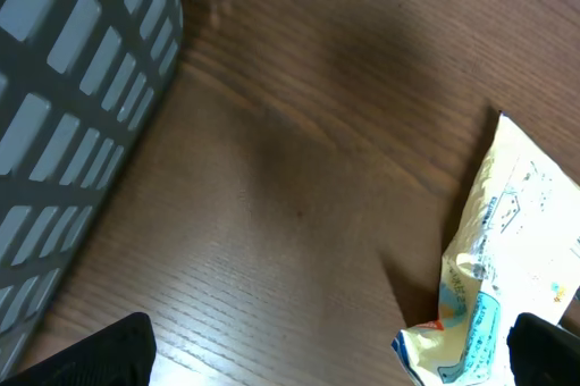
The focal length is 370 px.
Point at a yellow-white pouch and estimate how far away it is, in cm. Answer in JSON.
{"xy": [536, 227], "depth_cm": 24.8}
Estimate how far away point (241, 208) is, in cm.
26.1
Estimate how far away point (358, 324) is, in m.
0.27
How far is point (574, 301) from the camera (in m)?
0.30
